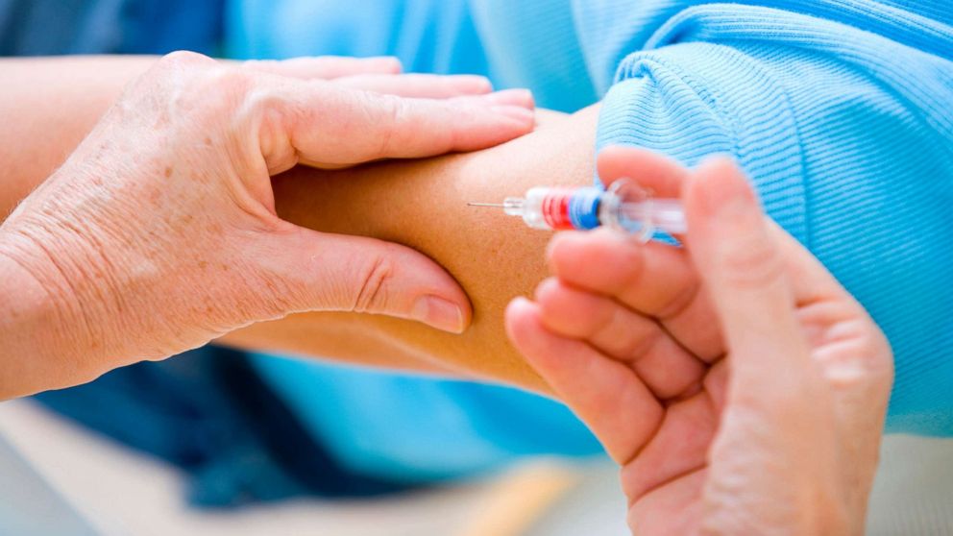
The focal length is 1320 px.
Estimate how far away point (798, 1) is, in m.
0.484
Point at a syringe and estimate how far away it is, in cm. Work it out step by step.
Position in the image: (596, 208)
Edge pixels: (469, 203), (684, 214)
Span in the image = √((684 − 469)² + (214 − 203)²) = 215 px
Physical span ≈ 6.8 cm
Distance from the camera = focal length × physical span / span in the image = 1320 × 6.8 / 215 = 41.7 cm
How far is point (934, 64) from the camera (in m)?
0.460
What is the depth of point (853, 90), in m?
0.461
